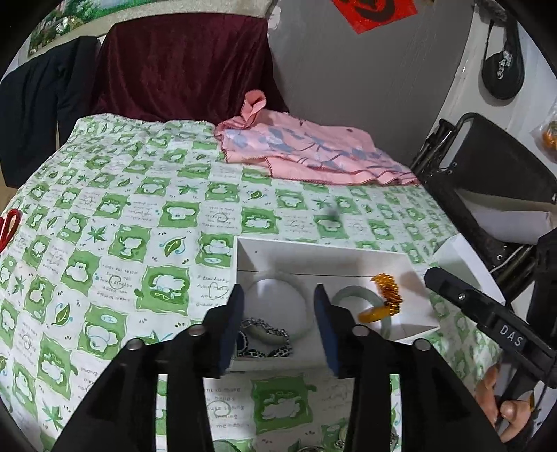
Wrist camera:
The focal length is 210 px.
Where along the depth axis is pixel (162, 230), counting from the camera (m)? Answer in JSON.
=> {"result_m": 0.198}
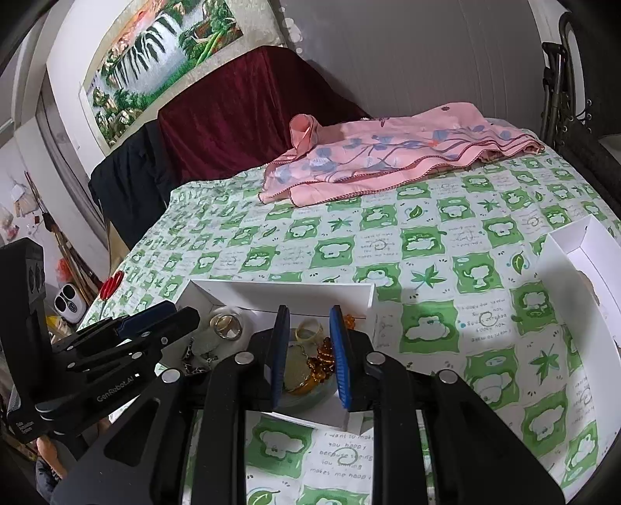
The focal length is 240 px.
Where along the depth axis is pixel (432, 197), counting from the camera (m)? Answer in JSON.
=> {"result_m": 0.260}
